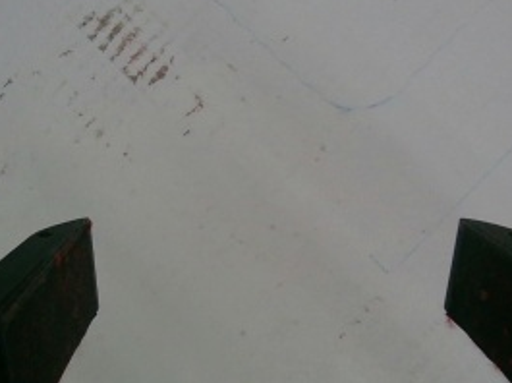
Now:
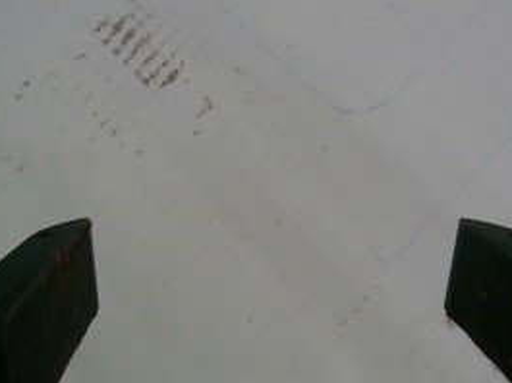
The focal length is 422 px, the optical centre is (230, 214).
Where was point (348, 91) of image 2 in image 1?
[348, 87]
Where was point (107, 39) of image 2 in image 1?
[93, 35]
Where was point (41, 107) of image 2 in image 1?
[24, 107]
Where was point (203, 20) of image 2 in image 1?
[194, 13]
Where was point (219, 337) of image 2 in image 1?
[210, 350]
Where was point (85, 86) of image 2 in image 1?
[70, 84]
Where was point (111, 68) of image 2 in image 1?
[97, 65]
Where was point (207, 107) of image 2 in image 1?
[198, 105]
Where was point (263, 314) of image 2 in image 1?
[257, 326]
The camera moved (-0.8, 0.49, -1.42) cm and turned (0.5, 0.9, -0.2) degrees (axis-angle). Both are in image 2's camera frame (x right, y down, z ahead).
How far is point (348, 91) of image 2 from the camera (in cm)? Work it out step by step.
Match in image 1: (348, 87)
Lens distortion: small
Corrected for the turn = (348, 87) rotated by (-0.5, -0.9, 0.2) degrees = (341, 92)
Parallax in x = 341 - 348 = -7 px, too small to triangulate
Estimated depth: about 24.9 cm
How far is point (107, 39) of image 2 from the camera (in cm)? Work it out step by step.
Match in image 1: (93, 35)
Lens distortion: small
Corrected for the turn = (93, 35) rotated by (-0.5, -0.9, 0.2) degrees = (87, 38)
Parallax in x = 87 - 107 = -20 px
Pixels from centre = 87 - 230 = -143 px
Depth = (focal length * move right - pixels from centre * move ahead) / parallax = (422 * (-0.8) - (-143) * (-1.42)) / (-20) = (-337.6 - 203.06) / (-20) = -540.66 / (-20) = 27.0 cm
